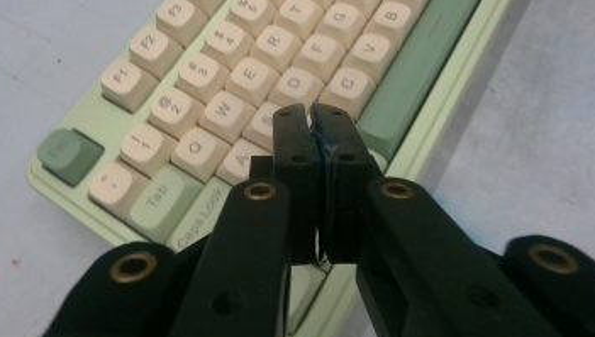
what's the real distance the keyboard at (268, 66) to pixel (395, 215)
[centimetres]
10.1 cm.
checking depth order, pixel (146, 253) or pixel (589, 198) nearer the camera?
Pixel (146, 253).
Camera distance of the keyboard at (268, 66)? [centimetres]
15.2 cm.
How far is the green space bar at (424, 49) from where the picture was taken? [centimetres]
14.7 cm.
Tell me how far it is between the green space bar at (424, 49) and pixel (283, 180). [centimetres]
9.7 cm.
